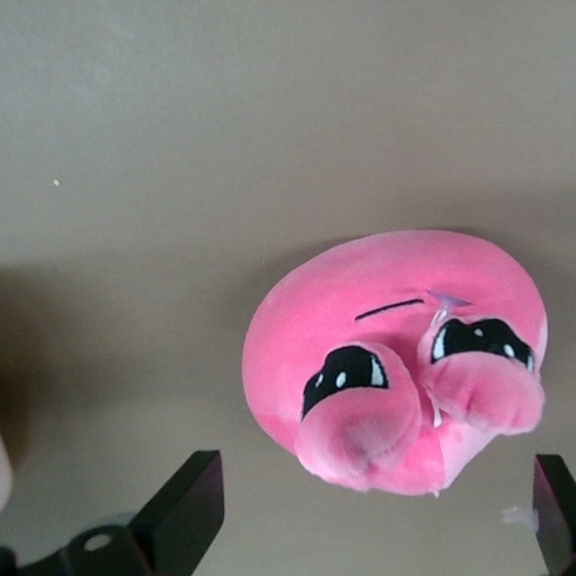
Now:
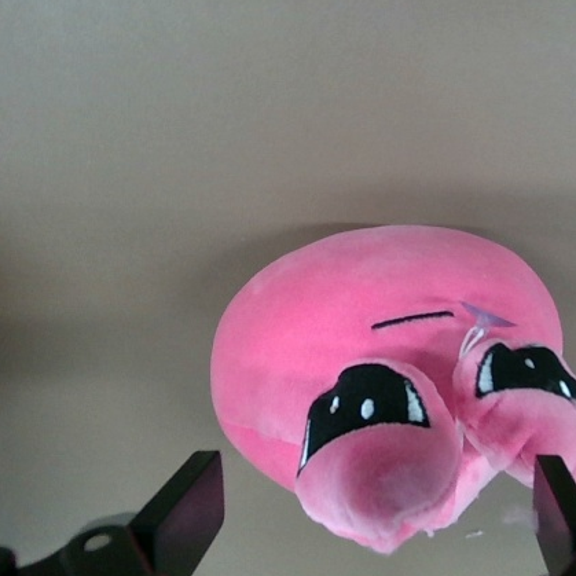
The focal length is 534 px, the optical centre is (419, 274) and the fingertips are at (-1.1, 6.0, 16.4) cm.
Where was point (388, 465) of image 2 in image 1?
[352, 419]
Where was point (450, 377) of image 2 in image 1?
[415, 351]
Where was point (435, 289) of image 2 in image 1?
[406, 281]
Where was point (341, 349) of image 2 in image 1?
[331, 340]
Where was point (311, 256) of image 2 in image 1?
[310, 267]
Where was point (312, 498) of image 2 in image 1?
[304, 454]
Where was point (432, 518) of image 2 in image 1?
[397, 462]
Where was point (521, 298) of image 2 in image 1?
[490, 283]
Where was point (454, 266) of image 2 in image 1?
[425, 260]
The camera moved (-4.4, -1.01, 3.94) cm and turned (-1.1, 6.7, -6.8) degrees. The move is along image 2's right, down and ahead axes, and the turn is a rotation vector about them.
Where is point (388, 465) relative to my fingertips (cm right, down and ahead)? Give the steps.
Same point in image 1: (352, 419)
Lens distortion: small
Without the rotation = (352, 419) rotated by (1.1, -6.7, 6.8) degrees = (271, 399)
Disparity in x = 271 - 388 = -117 px
Pixels from centre = 271 - 419 = -148 px
Depth = (focal length * move right - pixels from centre * move ahead) / disparity = (534 * (-4.4) - (-148) * 3.94) / (-117) = (-2349.6 - (-583.12)) / (-117) = -1766.48 / (-117) = 15.1 cm
Right of the camera = (x - centre x) * depth / focal length = (388 - 419) * 15.1 / 534 = -0.9 cm
Down from the camera = (y - centre y) * depth / focal length = (465 - 274) * 15.1 / 534 = 5.4 cm
Offset = (right, down, depth) - fingertips = (-0.9, 5.4, 15.1) - (-1.1, 6.0, 16.4) = (0.2, -0.6, -1.3) cm
If I closed now, would that point be between the fingertips? yes
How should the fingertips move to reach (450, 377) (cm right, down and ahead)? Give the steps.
Same point in image 1: (415, 351)
Lens distortion: small
Without the rotation = (415, 351) rotated by (1.1, -6.7, 6.8) degrees = (344, 336)
Disparity in x = 344 - 450 = -106 px
Pixels from centre = 344 - 419 = -75 px
Depth = (focal length * move right - pixels from centre * move ahead) / disparity = (534 * (-4.4) - (-75) * 3.94) / (-106) = (-2349.6 - (-295.5)) / (-106) = -2054.1 / (-106) = 19.4 cm
Right of the camera = (x - centre x) * depth / focal length = (450 - 419) * 19.4 / 534 = 1.1 cm
Down from the camera = (y - centre y) * depth / focal length = (377 - 274) * 19.4 / 534 = 3.7 cm
Offset = (right, down, depth) - fingertips = (1.1, 3.7, 19.4) - (-1.1, 6.0, 16.4) = (2.2, -2.3, 3.0) cm
If I closed now, would that point be between the fingertips? no
